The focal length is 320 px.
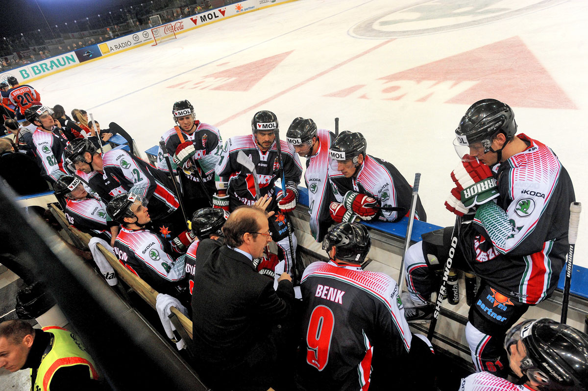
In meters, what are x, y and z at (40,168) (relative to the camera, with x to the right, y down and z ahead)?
(-3.99, -0.42, 5.06)

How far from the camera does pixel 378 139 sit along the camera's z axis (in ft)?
16.7

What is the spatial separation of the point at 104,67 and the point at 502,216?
65.4 ft

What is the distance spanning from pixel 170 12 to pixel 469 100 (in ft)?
75.4

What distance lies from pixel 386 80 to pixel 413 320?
248 inches

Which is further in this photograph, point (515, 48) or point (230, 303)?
point (515, 48)

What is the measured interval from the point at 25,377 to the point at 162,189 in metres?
2.02

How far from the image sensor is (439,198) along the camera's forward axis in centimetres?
362

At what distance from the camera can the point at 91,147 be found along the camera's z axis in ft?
10.9

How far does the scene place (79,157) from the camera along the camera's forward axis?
323 centimetres

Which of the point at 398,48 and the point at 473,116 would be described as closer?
the point at 473,116

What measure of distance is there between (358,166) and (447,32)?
937 cm

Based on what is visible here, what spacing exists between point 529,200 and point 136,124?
29.4ft

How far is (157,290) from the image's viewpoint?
268cm

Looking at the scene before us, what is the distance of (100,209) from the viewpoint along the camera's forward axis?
130 inches

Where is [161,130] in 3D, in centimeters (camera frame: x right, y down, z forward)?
(-322, -158, 782)

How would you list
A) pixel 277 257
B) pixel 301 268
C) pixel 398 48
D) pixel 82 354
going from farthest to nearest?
pixel 398 48
pixel 301 268
pixel 277 257
pixel 82 354

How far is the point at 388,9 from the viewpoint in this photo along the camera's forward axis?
47.2 feet

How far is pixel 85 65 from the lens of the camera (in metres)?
18.9

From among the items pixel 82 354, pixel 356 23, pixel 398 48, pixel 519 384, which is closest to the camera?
pixel 82 354

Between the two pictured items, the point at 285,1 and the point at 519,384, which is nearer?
the point at 519,384

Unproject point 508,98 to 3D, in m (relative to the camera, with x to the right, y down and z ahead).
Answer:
(3.58, -1.63, 5.37)

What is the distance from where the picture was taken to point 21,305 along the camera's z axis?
6.77 feet
